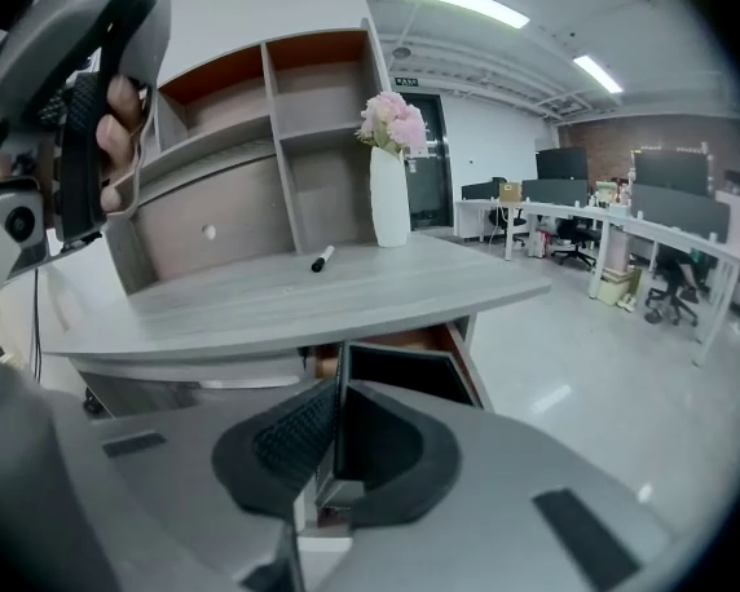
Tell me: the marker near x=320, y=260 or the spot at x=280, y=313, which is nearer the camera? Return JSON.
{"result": "spot at x=280, y=313"}
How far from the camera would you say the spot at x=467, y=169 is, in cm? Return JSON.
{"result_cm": 272.0}
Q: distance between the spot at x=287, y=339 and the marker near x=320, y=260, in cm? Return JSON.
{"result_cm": 19.2}
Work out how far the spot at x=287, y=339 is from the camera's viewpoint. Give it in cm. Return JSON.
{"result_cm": 14.1}
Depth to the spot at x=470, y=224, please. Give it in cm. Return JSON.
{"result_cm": 310.1}
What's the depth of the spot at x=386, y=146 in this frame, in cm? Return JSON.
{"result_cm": 30.5}
